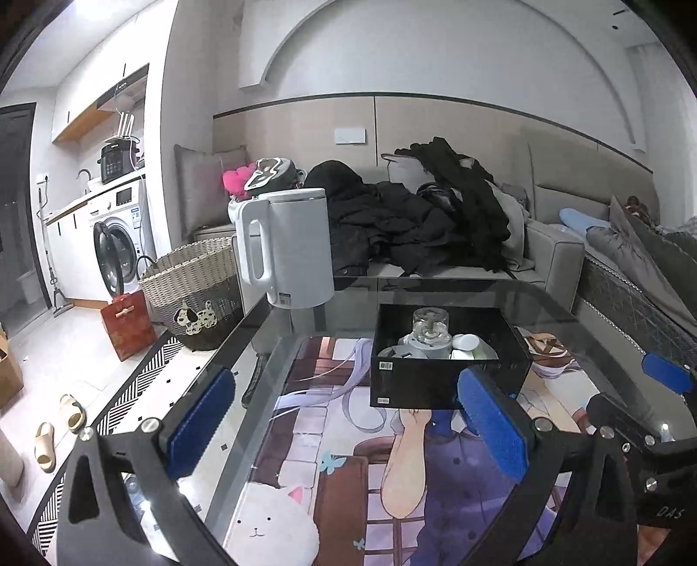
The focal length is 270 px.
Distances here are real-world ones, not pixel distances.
Prompt: Now find how far pixel x=195, y=221 is from pixel x=498, y=164.
Response: 168.1 centimetres

Prompt: I'm trying to tell which is farther from the camera, pixel x=320, y=416 or pixel x=260, y=248.
Response: pixel x=260, y=248

Prompt: Pixel x=498, y=164 or pixel x=117, y=245, farther from camera?
Response: pixel x=498, y=164

Prompt: Please report the distance between the lens and pixel x=195, y=221.
Response: 116.9 centimetres

